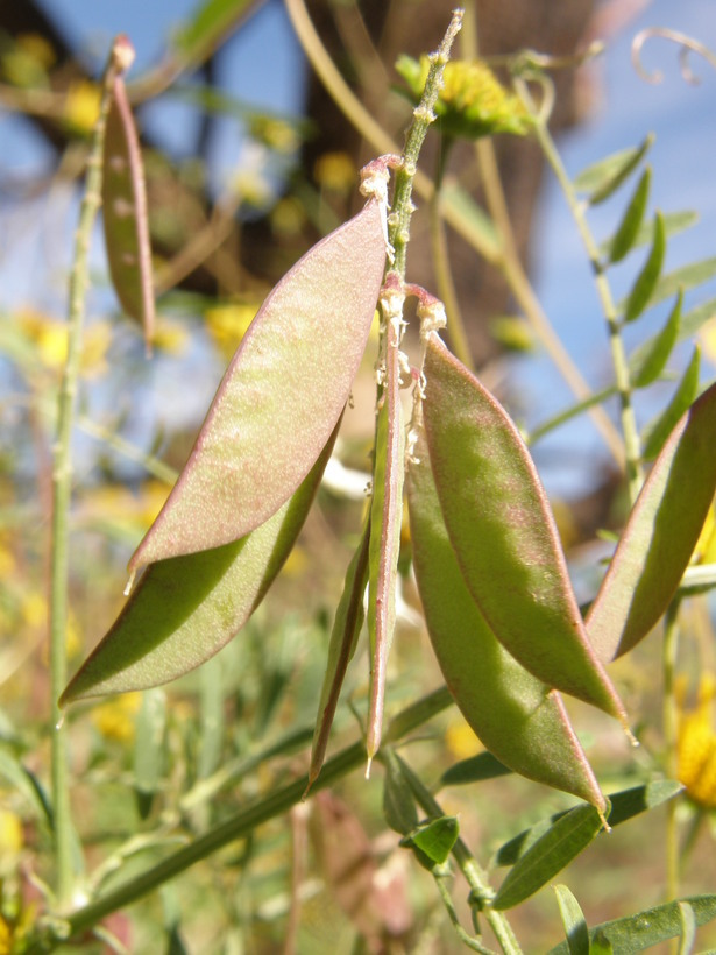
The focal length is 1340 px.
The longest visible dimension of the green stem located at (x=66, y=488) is 7.5 centimeters.
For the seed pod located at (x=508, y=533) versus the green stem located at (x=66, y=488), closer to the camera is the seed pod.
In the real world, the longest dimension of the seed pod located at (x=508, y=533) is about 2.6 centimeters.
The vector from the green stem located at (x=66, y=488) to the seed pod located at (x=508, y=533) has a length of 5.1 centimeters.
